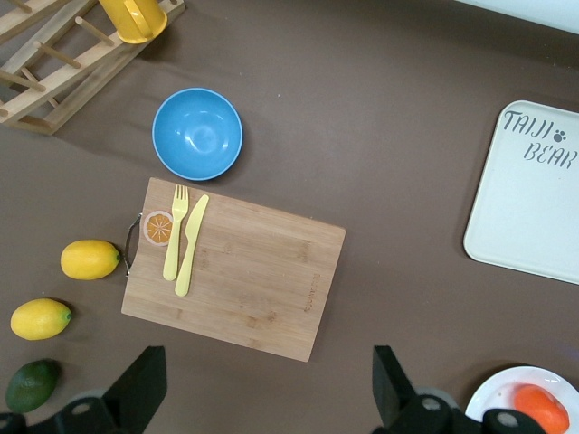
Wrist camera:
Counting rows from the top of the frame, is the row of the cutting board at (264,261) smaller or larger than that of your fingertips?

The row number is smaller for the cutting board at (264,261).

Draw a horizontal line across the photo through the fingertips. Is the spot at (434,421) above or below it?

In the photo, the spot at (434,421) is below the fingertips.

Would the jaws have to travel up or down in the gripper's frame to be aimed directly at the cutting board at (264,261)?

Move the gripper down.

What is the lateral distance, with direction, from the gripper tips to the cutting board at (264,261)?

About 3.6 centimetres left.

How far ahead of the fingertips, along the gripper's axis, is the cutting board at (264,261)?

41.1 centimetres.

